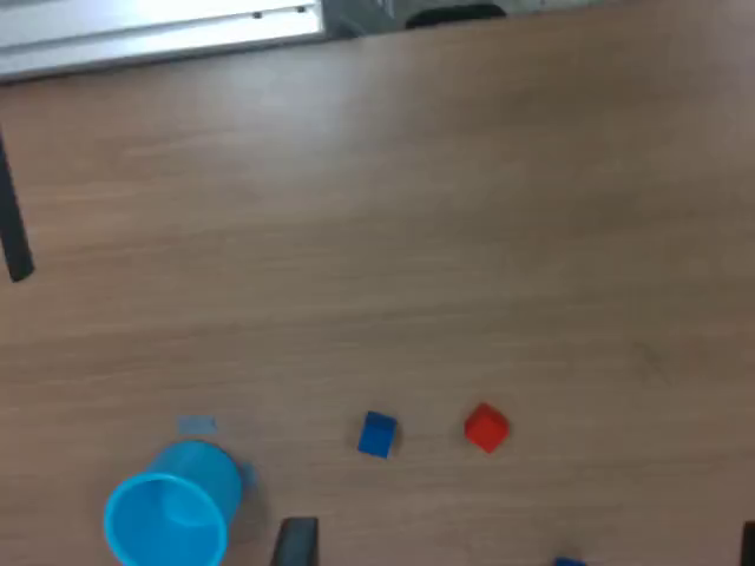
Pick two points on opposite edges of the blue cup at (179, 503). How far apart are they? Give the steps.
Real size ≈ 10.2 cm
Edge pixels: (107, 503), (238, 503)
Size in pixels = 238 − 107 = 131 px
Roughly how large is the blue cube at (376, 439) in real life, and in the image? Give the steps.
Real size ≈ 3.4 cm
Edge pixels: (372, 455), (383, 415)
Size in pixels = √((383 − 372)² + (455 − 415)²) = 41 px
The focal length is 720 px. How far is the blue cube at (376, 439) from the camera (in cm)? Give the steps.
Distance from the camera = focal length × real size ÷ size in pixels = 720 × 3.4 ÷ 41 = 59.7 cm
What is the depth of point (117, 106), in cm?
56.1
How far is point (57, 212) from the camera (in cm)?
58.8
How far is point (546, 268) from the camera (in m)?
0.56
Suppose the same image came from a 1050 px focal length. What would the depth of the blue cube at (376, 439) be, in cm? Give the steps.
Distance from the camera = focal length × real size ÷ size in pixels = 1050 × 3.4 ÷ 41 = 87.1 cm
